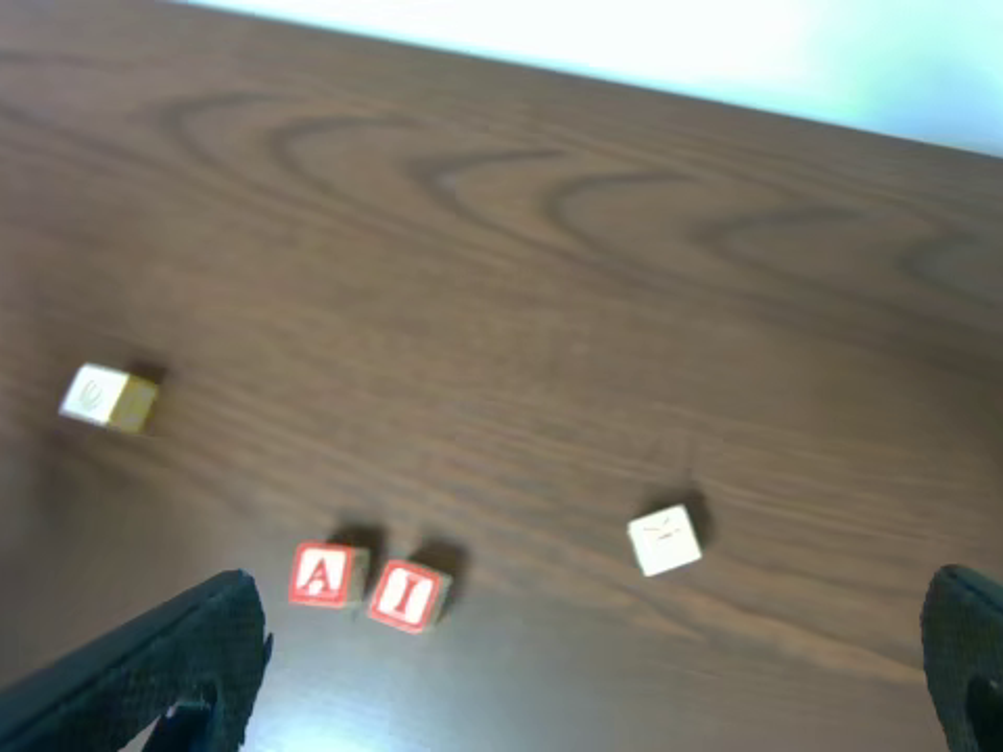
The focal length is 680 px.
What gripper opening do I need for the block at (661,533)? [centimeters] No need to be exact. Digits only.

3

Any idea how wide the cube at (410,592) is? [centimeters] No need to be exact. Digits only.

3

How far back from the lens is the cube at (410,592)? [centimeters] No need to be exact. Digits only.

36

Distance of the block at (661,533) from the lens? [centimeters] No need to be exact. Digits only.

36

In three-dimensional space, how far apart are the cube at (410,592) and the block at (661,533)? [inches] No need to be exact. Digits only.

5

